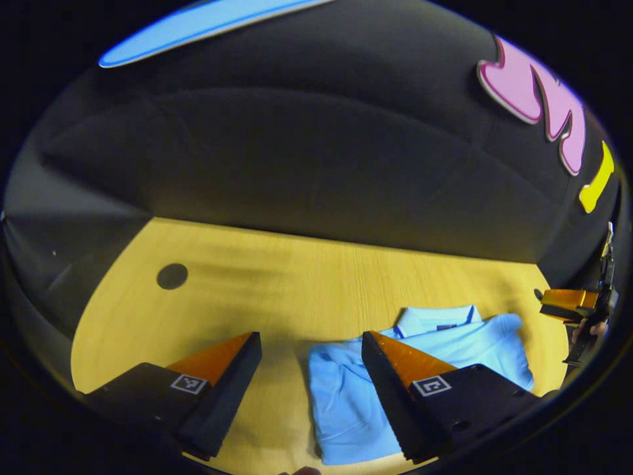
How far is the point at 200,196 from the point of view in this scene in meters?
0.261

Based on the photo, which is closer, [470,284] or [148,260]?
[148,260]

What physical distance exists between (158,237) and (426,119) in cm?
44.1

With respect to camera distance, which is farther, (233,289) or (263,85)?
(233,289)

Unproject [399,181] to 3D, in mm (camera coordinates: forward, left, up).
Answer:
(222, -93, 72)

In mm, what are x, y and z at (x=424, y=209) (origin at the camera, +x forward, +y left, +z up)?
(261, -146, 44)

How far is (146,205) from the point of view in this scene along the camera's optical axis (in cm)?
27.7

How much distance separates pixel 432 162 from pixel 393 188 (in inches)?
2.35

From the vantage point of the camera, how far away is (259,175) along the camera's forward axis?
227 mm

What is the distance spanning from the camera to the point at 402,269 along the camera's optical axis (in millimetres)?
351

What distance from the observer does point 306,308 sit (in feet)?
0.880

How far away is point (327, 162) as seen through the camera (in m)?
0.207

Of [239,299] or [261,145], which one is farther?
[239,299]

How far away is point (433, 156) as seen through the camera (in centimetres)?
18.3

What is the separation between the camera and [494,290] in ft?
1.079

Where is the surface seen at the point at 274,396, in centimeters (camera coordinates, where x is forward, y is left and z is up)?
(16.3, 4.6, -19.2)

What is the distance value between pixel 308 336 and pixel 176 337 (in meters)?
0.171

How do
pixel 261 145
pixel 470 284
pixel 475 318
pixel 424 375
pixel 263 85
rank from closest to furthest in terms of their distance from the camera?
pixel 424 375, pixel 263 85, pixel 261 145, pixel 475 318, pixel 470 284

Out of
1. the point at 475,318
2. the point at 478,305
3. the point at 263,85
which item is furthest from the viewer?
the point at 478,305

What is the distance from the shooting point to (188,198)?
0.265 meters

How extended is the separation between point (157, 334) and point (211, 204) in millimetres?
222

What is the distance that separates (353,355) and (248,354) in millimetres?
153

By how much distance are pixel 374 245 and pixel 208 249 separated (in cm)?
28.2
